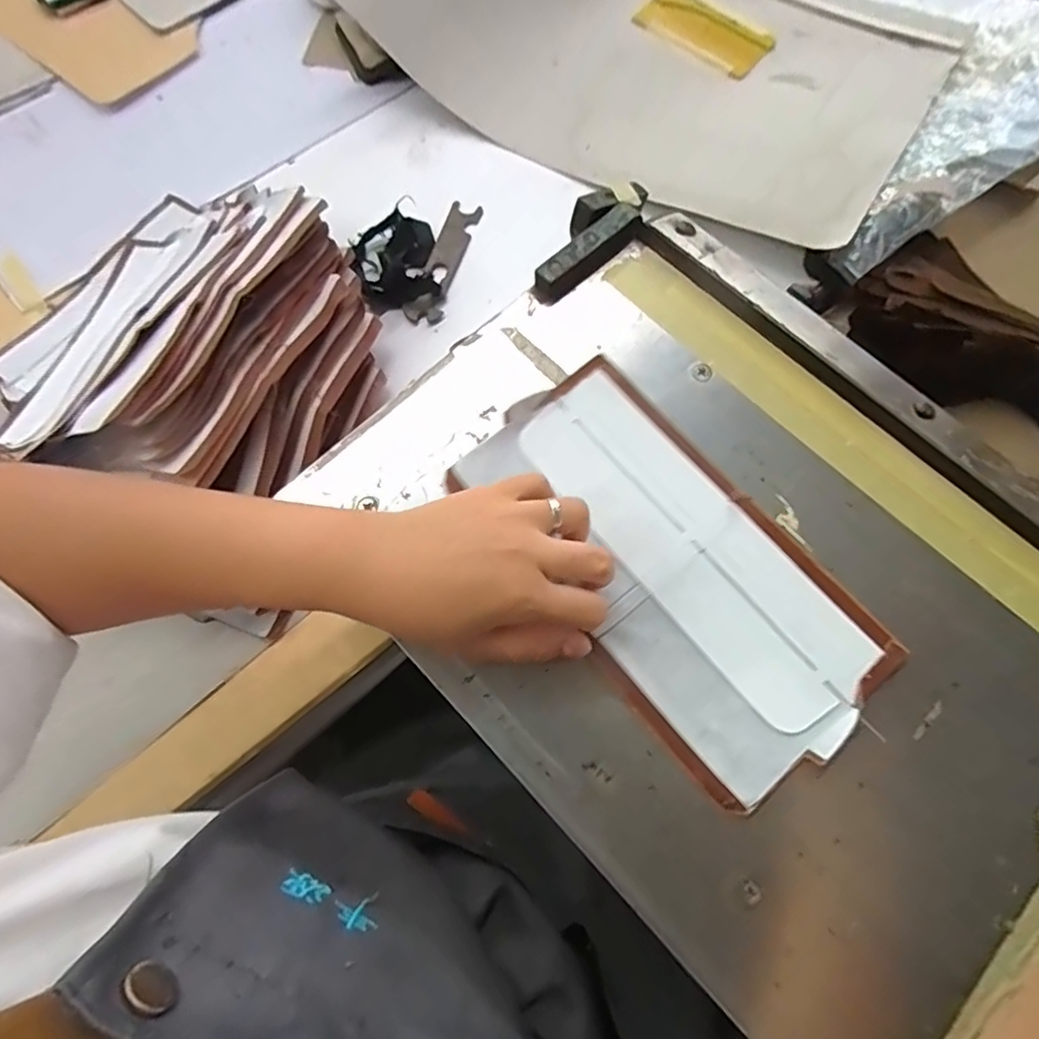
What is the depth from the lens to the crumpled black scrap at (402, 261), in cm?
53.4
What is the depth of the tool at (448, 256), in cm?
54.4
